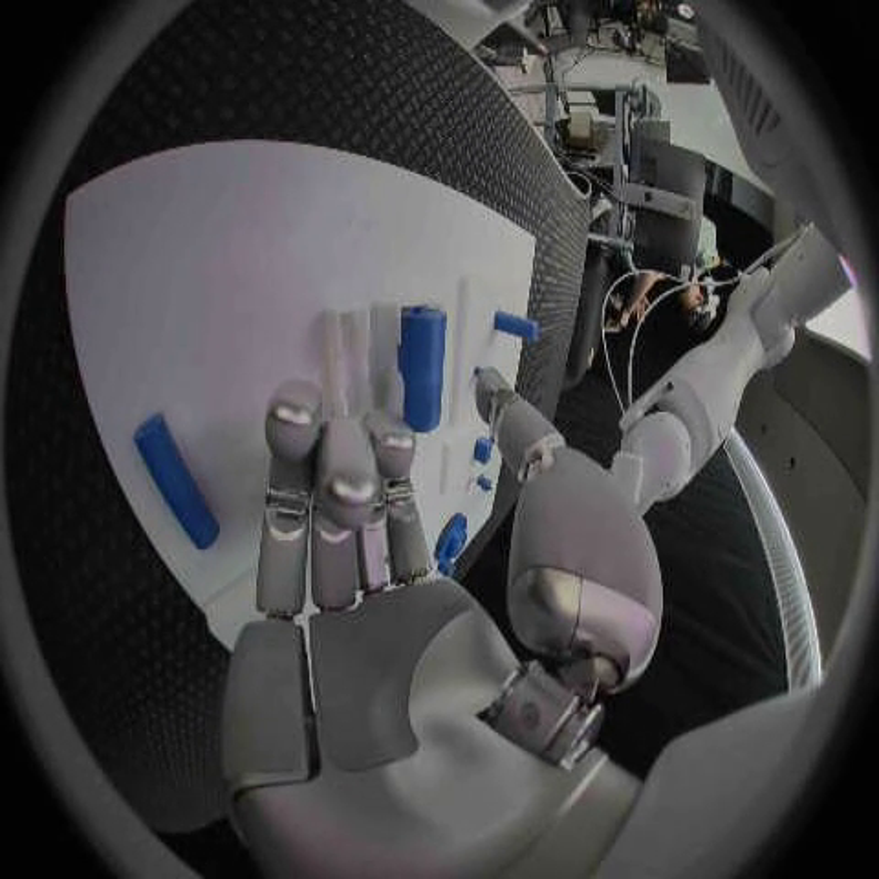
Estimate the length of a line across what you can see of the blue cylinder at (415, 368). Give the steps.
Real span: about 2.6 cm
Opposite edges: (399, 368), (443, 370)
Span in pixels = sqrt((443 - 399)^2 + (370 - 368)^2) = 44 px
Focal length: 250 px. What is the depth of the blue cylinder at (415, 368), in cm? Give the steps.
Distance = focal length * real span / span in pixels = 250 * 2.6 / 44 = 14.8 cm
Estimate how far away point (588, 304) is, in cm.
114.2
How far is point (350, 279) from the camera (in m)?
0.114
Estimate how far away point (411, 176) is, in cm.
11.6
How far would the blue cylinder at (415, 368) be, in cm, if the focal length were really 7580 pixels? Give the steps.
Distance = focal length * real span / span in pixels = 7580 * 2.6 / 44 = 447.9 cm
